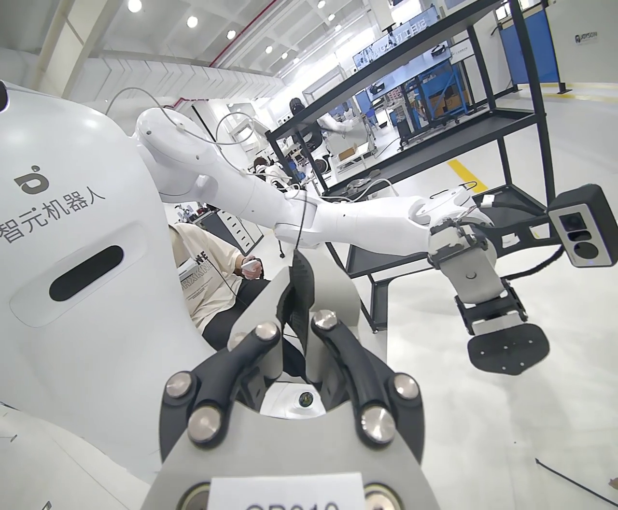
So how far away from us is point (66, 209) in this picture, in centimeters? About 17.9 centimeters
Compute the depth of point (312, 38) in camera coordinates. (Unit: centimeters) About 394.0 centimeters
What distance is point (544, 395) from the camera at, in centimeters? About 25.8 centimeters
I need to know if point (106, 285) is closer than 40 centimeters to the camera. Yep
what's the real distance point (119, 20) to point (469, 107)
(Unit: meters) About 3.839 meters
